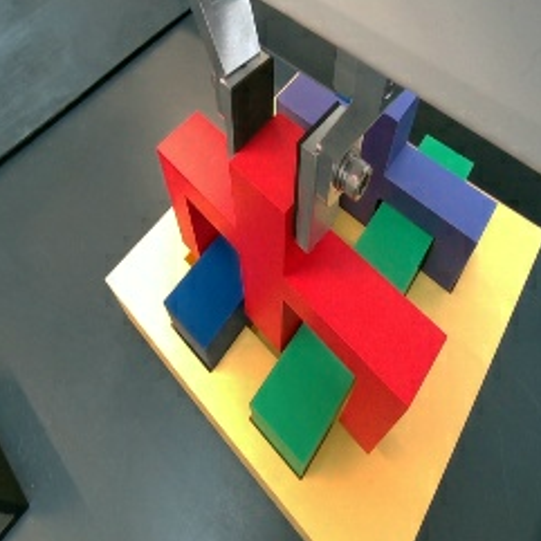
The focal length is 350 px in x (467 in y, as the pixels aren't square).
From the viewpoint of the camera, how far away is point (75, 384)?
0.903 ft

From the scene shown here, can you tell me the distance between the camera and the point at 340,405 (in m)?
0.186

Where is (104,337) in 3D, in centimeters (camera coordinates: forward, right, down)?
(29.1, -14.0, 4.3)

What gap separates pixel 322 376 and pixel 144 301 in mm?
130

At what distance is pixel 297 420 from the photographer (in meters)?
0.181

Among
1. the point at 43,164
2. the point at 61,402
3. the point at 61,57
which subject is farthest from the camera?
the point at 61,57

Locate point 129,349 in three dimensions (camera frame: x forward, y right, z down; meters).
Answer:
(0.287, -0.117, 0.049)

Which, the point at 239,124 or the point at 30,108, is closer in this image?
the point at 239,124

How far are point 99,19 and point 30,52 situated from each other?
0.085 m

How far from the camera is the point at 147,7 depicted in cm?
44.6

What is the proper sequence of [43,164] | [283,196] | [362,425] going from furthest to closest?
1. [43,164]
2. [362,425]
3. [283,196]

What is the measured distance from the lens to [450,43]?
0.207 ft

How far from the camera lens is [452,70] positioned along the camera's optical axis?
6.5cm

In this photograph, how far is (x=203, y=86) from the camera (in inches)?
16.42

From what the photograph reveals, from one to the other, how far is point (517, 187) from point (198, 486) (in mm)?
335

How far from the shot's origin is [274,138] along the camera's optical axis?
14.7 centimetres

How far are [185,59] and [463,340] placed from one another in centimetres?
39.2

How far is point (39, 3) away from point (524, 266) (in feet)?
1.681

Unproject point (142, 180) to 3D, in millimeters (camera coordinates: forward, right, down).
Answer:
(359, -133, -70)

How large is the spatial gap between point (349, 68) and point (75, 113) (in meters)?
0.409

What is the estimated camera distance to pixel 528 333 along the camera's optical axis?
284 millimetres

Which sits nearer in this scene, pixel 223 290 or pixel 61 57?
pixel 223 290

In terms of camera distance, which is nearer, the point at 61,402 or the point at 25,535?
the point at 25,535
